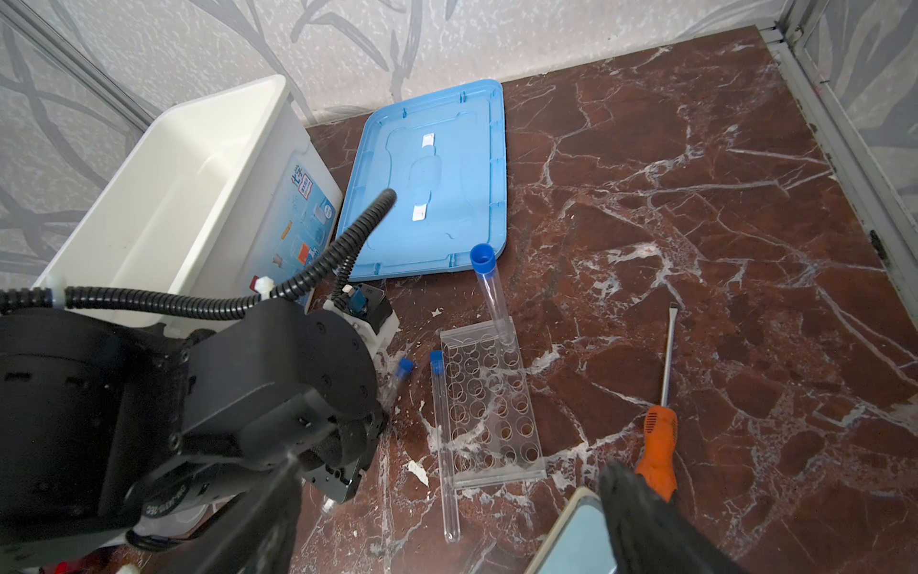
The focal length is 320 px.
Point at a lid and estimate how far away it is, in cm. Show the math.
Position in the image: (431, 150)
Edges: (348, 187), (506, 172)
Size in pixels = sqrt((506 - 348)^2 + (187 - 172)^2) = 159 px
Actual size: about 24.9 cm
Distance from the camera = focal length * actual size / size in pixels = 320 * 24.9 / 159 = 50.1 cm
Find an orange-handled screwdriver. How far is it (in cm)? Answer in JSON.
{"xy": [661, 425], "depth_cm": 25.7}
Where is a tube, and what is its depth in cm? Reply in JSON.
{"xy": [482, 252], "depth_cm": 20.9}
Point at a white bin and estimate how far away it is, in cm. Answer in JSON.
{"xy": [215, 210], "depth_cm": 30.4}
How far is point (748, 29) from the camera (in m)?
0.44
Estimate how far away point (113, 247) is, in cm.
40.0
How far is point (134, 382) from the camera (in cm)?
15.6
